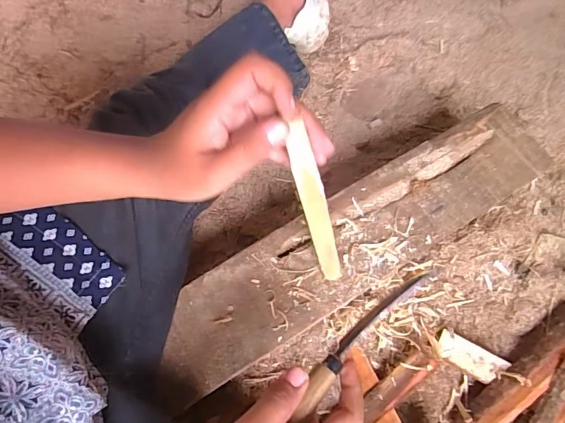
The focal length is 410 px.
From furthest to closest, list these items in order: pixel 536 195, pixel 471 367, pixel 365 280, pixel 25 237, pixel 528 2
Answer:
pixel 528 2
pixel 536 195
pixel 471 367
pixel 365 280
pixel 25 237

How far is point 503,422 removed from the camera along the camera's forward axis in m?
0.51

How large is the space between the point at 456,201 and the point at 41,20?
92.5 centimetres

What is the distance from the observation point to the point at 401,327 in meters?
0.57

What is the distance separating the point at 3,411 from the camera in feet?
0.90

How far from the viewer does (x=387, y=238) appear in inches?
19.75

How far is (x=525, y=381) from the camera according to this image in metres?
0.52

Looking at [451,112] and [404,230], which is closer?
[404,230]

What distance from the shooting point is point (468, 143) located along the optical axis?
54.8 centimetres

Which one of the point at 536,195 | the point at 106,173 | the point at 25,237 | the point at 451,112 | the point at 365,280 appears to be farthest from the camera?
the point at 451,112

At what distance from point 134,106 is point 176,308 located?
0.25 meters

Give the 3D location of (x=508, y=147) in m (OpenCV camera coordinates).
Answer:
(0.301, -0.085, 0.546)

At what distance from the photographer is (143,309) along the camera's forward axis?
0.44m

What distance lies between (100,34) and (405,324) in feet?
2.75

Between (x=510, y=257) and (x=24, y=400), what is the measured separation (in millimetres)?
600

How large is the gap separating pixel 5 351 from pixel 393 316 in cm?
45.2

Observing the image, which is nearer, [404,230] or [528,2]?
[404,230]

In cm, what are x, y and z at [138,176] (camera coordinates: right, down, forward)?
(-11.0, -2.7, 31.6)

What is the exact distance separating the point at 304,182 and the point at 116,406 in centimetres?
25.8

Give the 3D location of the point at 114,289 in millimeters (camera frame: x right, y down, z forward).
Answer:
(-166, 77, 408)

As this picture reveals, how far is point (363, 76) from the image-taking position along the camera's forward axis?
0.78 m

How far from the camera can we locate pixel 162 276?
474 millimetres

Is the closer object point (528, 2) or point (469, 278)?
point (469, 278)
